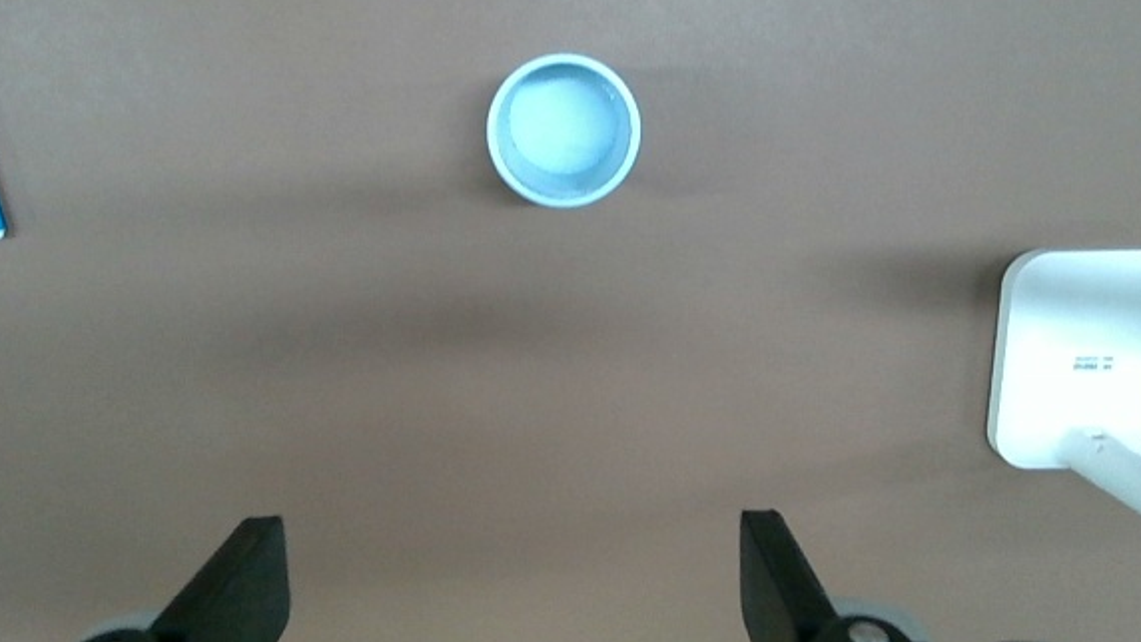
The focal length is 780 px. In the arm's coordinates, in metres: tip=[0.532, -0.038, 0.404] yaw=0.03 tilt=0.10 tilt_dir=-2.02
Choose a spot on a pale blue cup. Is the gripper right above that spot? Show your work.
Pale blue cup: at (563, 130)
Spot straight below the gripper: (570, 216)
Gap right in the picture: about -0.004 m
Gap up in the picture: about 0.061 m
Picture right, in the arm's axes = (cos(yaw), sin(yaw)) = (cos(0.03), sin(0.03)) = (1.000, 0.030)
Picture up, in the arm's axes = (-sin(yaw), cos(yaw)) = (-0.030, 1.000)
Move = gap right * picture right + gap up * picture up = -0.004 * (1.000, 0.030) + 0.061 * (-0.030, 1.000) = (-0.006, 0.061) m
Goal = tip + move = (0.532, -0.038) + (-0.006, 0.061) = (0.526, 0.023) m
Distance to move = sqrt((-0.006)^2 + 0.061^2) = 0.061 m
Lined up (within 0.02 m)? 0.061 >= 0.02, so no
